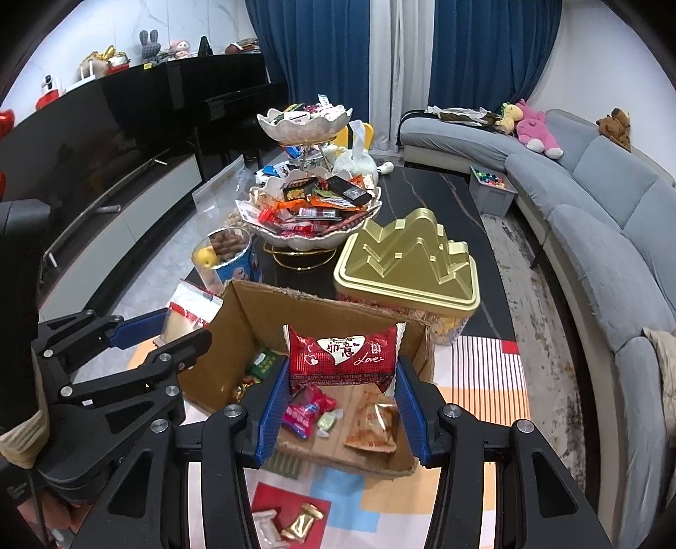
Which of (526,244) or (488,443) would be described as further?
(526,244)

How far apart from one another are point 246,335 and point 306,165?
0.62m

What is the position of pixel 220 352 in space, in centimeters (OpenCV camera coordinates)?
(-14.5, 7.4, 28.2)

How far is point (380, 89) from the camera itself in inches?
70.42

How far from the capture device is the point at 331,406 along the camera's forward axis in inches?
12.21

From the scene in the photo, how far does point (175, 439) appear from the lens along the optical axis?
0.06 meters

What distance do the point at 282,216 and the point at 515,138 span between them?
7.081 feet

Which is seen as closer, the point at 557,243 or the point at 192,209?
the point at 557,243

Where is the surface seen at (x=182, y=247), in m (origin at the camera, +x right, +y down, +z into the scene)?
(-0.900, -0.247, 1.260)

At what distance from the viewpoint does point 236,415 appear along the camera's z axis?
0.07 m

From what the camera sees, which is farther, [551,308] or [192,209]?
[192,209]

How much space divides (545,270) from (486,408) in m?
1.17

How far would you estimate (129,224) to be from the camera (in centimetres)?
95.0

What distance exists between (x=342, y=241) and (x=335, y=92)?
222.6cm

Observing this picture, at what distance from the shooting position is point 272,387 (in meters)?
0.09

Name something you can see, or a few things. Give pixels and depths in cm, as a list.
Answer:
- orange wrapped cake (374, 427): 26.3 cm
- red heart-printed packet (342, 354): 10.6 cm
- pink sweet (306, 409): 29.5 cm

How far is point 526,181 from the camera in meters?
1.05

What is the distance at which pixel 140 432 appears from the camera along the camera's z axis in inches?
2.63
